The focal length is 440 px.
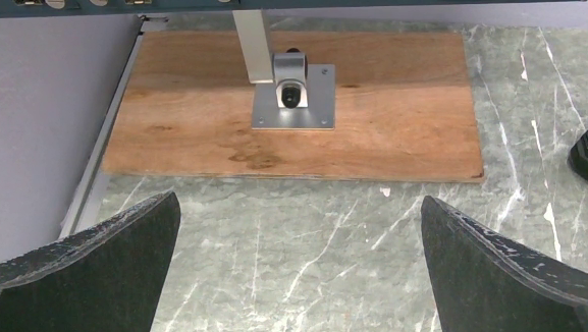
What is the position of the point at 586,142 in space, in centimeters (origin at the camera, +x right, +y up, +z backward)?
(30.9, 2.5, -44.6)

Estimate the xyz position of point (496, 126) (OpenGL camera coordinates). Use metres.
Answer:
(0.247, 0.048, -0.521)

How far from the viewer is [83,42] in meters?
0.561

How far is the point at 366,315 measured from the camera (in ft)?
1.418

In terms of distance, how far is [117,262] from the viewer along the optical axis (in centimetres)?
10.7

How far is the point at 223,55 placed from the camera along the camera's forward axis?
1.944 ft

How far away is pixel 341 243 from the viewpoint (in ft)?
1.538

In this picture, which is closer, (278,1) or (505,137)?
(278,1)

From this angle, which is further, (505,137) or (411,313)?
(505,137)

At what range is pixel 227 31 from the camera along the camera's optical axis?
2.024 ft

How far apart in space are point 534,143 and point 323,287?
302 millimetres

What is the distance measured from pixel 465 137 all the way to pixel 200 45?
369 millimetres

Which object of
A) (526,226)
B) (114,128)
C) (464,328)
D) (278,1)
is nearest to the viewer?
(464,328)

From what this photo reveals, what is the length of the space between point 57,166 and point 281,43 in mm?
317

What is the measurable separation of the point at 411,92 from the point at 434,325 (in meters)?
0.273

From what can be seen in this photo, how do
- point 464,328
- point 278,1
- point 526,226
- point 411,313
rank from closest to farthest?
point 464,328 < point 278,1 < point 411,313 < point 526,226

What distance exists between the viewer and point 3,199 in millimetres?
455

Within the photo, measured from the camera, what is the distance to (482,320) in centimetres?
9.3

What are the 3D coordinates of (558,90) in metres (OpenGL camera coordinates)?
(0.338, 0.097, -0.538)

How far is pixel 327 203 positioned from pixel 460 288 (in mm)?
385

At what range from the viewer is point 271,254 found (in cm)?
47.0

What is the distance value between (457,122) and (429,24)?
177mm
